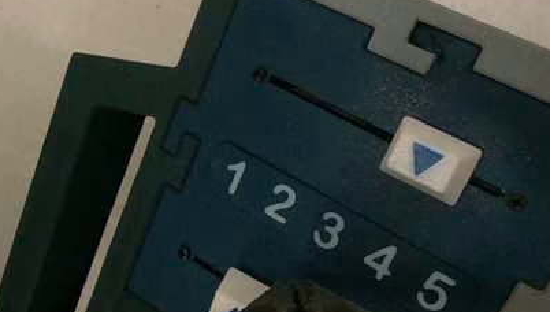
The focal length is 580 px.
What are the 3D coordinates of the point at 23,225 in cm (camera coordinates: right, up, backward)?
(-8.5, -2.4, -19.3)

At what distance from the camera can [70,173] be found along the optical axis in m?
0.183

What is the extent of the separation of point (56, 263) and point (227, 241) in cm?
7.3

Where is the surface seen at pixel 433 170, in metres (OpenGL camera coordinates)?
(0.033, -0.003, -0.124)

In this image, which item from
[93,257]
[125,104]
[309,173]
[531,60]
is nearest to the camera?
[531,60]

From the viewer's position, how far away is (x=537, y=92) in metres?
0.130

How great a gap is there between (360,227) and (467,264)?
2.7cm

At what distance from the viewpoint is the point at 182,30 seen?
264 mm

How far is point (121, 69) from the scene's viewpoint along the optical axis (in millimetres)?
175

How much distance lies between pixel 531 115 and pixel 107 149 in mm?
127

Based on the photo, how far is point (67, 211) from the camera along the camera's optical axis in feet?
0.620

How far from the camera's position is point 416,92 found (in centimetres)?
14.0

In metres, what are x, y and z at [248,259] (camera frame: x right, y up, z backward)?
(-0.007, -0.029, -0.159)

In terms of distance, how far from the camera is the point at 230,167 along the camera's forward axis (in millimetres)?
160

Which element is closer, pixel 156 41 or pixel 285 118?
pixel 285 118

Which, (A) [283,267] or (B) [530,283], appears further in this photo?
(A) [283,267]

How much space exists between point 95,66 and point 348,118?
81 mm

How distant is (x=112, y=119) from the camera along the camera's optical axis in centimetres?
18.5

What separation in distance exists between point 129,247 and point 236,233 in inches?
1.48

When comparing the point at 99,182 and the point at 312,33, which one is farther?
the point at 99,182

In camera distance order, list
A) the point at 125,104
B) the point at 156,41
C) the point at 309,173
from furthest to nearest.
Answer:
the point at 156,41, the point at 125,104, the point at 309,173

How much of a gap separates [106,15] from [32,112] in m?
0.068

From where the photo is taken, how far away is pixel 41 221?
0.189 m
